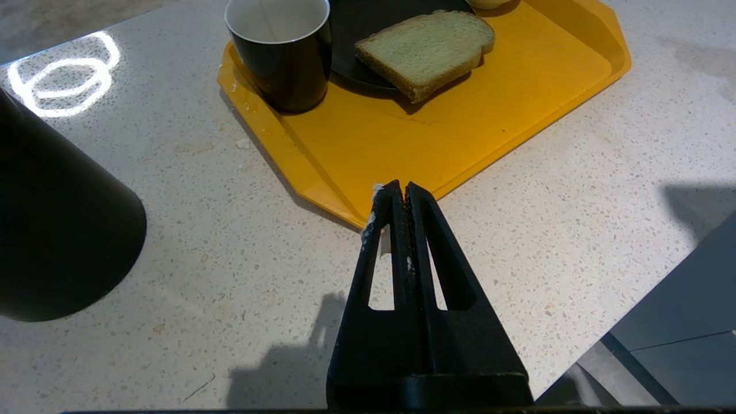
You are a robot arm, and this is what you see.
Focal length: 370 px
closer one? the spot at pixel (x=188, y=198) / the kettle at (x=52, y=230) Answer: The kettle at (x=52, y=230), I think.
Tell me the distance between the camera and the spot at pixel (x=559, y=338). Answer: The spot at pixel (x=559, y=338) sits about 288 mm away.
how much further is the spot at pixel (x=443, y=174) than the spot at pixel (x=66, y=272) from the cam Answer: The spot at pixel (x=443, y=174) sits 92 mm further back.
